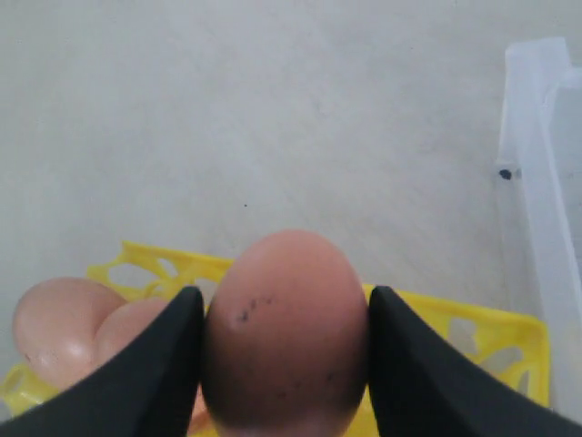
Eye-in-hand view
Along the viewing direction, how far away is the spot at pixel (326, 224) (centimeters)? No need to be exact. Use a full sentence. Seen from the camera, the spot at pixel (326, 224) lies at a depth of 24 centimetres.
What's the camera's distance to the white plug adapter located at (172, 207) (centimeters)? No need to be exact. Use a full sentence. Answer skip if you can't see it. skip
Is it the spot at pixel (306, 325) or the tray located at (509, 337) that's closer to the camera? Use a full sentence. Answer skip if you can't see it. The nearer to the camera, of the spot at pixel (306, 325) and the tray located at (509, 337), is the spot at pixel (306, 325).
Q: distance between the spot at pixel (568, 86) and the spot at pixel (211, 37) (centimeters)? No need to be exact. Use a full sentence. The spot at pixel (211, 37) lies at a distance from the spot at pixel (568, 86) of about 30 centimetres.
